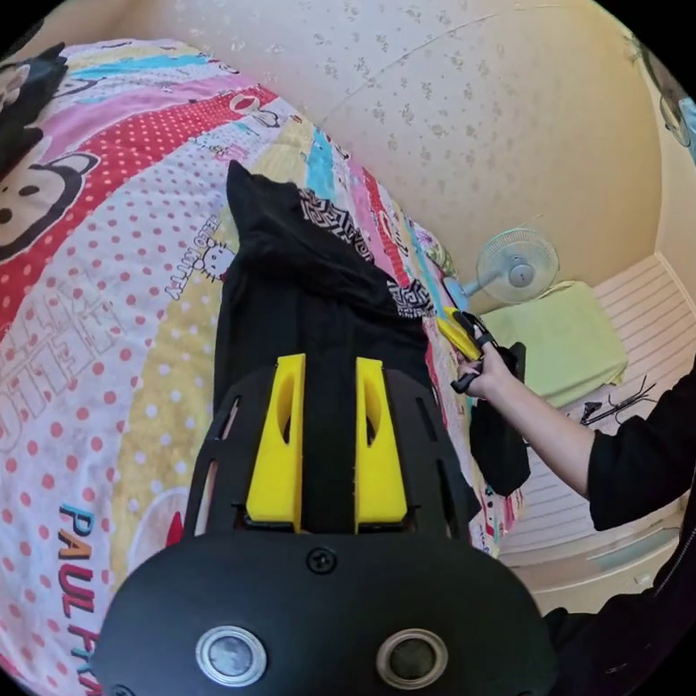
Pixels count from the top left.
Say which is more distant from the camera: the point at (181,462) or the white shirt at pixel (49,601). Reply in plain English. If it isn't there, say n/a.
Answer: n/a
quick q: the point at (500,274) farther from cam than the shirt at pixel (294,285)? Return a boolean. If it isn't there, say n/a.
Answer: true
